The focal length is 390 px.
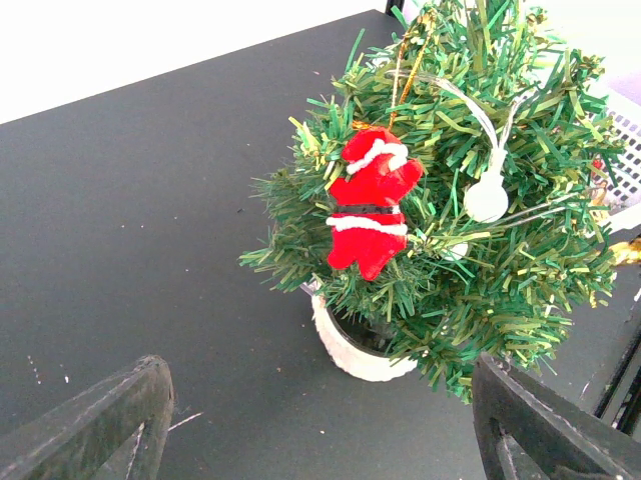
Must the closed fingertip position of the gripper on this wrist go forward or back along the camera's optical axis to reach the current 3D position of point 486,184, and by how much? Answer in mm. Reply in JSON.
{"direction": "forward", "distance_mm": 45}

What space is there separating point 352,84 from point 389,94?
20mm

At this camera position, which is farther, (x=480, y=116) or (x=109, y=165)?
(x=109, y=165)

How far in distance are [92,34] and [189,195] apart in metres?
0.279

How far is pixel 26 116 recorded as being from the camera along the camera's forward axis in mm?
525

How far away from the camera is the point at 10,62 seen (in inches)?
18.94

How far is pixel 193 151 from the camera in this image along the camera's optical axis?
511 mm

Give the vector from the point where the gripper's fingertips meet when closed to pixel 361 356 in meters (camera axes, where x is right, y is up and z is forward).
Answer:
(0.029, -0.054, 0.206)

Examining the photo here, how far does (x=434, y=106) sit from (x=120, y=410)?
140mm

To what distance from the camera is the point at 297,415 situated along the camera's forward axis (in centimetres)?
32.0

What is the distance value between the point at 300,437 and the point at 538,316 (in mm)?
217

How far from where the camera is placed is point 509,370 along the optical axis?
7.9 centimetres

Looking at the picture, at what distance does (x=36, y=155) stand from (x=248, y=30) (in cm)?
40.7

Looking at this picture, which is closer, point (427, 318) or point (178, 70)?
point (427, 318)

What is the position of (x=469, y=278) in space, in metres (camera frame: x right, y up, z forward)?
(0.071, -0.017, 0.190)

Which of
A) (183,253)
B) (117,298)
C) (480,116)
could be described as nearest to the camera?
(480,116)

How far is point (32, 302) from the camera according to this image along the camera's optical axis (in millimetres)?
360

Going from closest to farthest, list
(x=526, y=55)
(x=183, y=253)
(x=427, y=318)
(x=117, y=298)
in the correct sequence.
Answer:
(x=526, y=55) < (x=427, y=318) < (x=117, y=298) < (x=183, y=253)

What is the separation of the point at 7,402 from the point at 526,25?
428 millimetres

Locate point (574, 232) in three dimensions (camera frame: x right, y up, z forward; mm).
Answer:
(102, 4, 158)

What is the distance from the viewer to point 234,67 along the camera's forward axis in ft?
2.138

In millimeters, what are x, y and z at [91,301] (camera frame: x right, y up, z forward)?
(-217, -55, 366)

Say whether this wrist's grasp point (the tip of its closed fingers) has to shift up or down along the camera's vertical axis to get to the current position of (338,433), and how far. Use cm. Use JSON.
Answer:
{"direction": "down", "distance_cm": 12.0}

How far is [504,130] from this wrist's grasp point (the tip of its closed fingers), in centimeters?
10.4

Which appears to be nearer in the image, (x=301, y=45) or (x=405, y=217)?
(x=405, y=217)

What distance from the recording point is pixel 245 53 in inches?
27.01

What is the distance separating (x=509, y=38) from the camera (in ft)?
0.559
